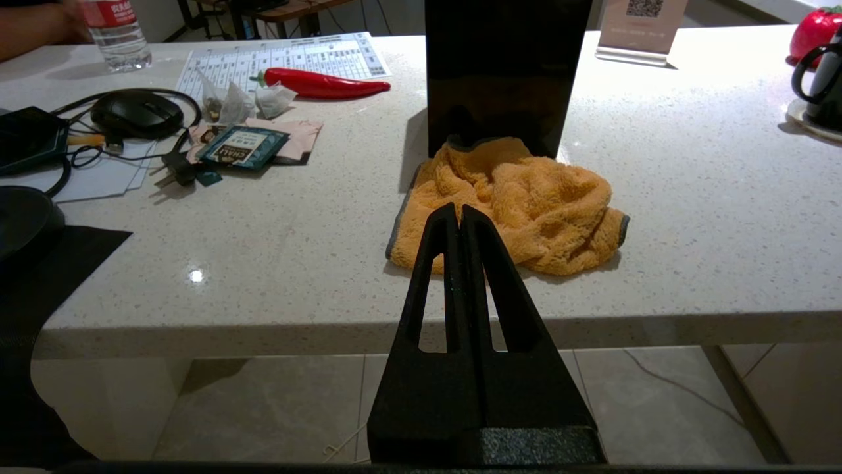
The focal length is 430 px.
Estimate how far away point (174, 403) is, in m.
1.110
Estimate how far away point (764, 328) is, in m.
0.300
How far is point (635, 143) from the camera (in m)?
0.466
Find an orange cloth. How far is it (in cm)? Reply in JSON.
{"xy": [519, 200], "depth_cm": 35.4}
